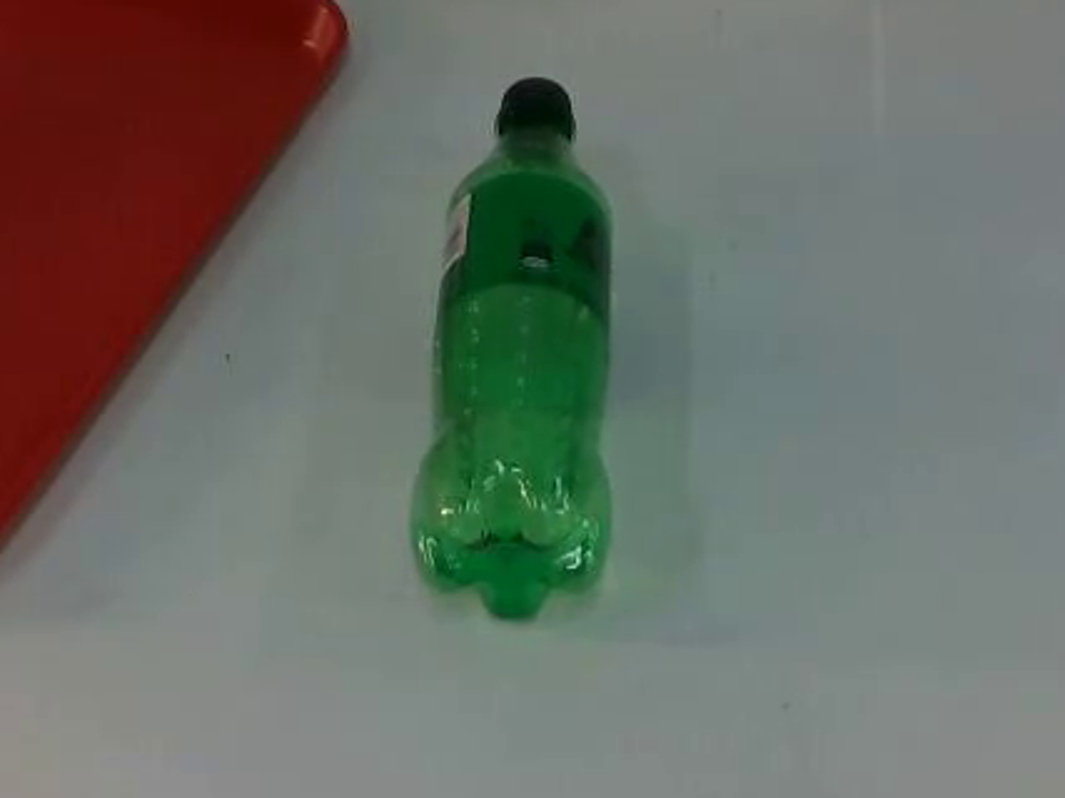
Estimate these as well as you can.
Tell me the distance from the viewpoint to the black cap. In cm, please.
59.5

Across, is the bottle at 515,492 bigger than 3 centimetres? Yes or no?
yes

Which sits in front relative to the camera, the bottle at 515,492 or the red tray?
bottle

